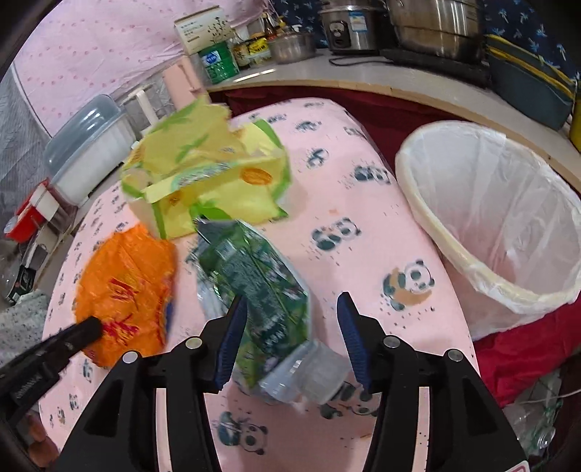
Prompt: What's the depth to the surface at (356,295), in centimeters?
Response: 13.6 centimeters

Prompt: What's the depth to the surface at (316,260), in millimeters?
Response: 161 millimeters

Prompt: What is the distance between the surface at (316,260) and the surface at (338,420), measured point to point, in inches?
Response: 4.3 inches

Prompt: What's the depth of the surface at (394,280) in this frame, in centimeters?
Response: 13.3 centimeters

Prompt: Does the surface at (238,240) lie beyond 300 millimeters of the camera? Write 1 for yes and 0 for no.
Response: 0

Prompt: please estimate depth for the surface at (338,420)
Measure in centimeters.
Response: 9.4 centimeters

